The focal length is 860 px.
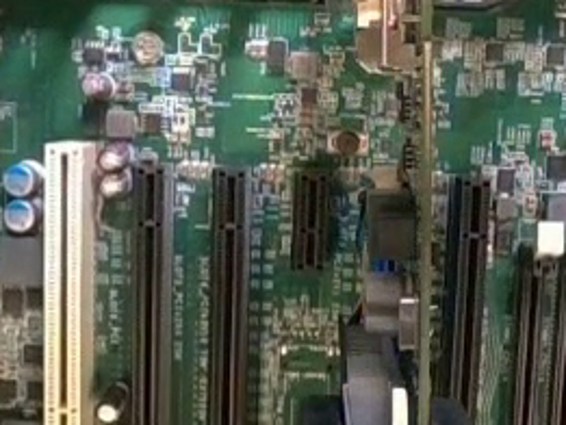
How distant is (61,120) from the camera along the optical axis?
0.223 m

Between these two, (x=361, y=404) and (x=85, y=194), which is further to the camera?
(x=85, y=194)

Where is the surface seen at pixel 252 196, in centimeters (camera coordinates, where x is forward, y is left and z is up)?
(22.4, 0.8, 0.4)

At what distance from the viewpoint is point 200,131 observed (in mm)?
223

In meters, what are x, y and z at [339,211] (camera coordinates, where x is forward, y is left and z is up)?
(0.223, -0.015, 0.000)

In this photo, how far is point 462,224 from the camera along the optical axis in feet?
0.710

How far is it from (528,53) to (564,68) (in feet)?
0.034

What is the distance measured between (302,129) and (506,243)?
0.202ft

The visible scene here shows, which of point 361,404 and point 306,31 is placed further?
point 306,31

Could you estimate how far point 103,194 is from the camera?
22.1 cm

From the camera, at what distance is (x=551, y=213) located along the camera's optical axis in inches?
8.61

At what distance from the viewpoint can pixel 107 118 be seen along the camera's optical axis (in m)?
0.221

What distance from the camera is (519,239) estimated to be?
0.730 ft

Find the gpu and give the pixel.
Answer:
(374, 363)

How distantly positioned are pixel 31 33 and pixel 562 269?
0.150 m

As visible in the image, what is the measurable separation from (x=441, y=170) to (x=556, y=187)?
31 millimetres

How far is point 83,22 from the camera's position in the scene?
22.0cm
